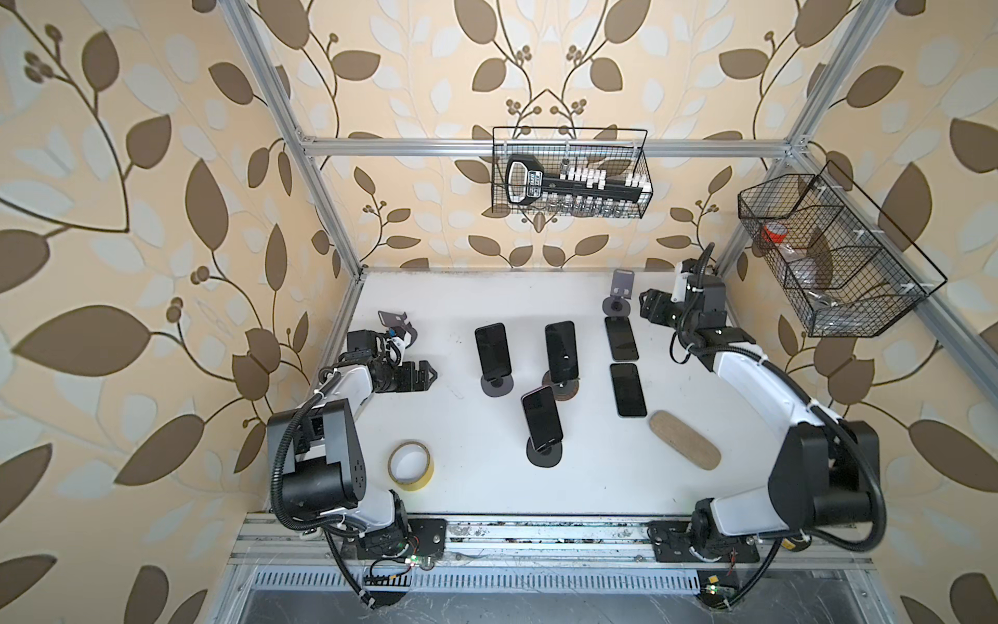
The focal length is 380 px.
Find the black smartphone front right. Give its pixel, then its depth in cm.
(622, 340), 105.8 cm
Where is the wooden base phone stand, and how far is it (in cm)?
(565, 391), 96.4 cm
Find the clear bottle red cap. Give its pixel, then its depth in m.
(793, 259), 0.708 m
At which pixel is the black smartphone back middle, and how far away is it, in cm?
(559, 336), 88.0 cm
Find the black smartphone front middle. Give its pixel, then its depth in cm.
(541, 414), 78.9 cm
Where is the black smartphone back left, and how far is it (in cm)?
(496, 352), 91.1 cm
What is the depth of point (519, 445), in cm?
87.5
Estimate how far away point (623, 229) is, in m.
1.14
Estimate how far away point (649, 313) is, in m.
0.80
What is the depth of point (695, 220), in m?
1.11
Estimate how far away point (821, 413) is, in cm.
45.8
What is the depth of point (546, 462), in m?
0.85
